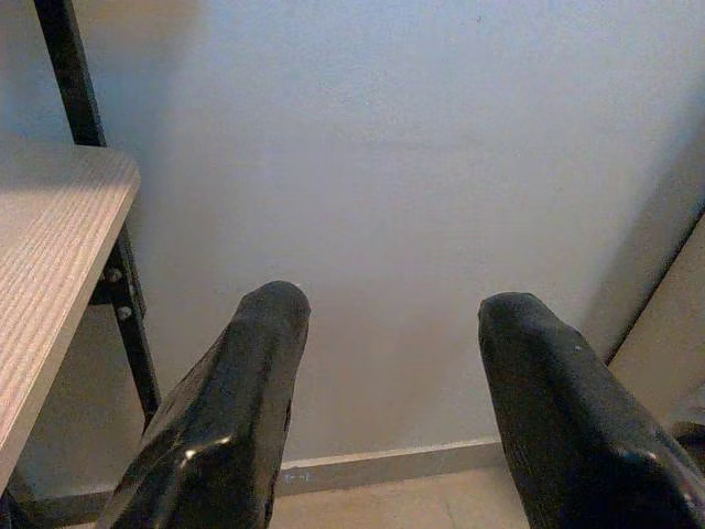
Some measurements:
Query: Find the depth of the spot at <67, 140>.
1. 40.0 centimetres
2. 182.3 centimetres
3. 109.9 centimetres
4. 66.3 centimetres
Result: 1.
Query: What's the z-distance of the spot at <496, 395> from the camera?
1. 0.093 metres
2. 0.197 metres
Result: 1.
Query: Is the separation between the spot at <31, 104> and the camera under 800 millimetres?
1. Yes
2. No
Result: 1.
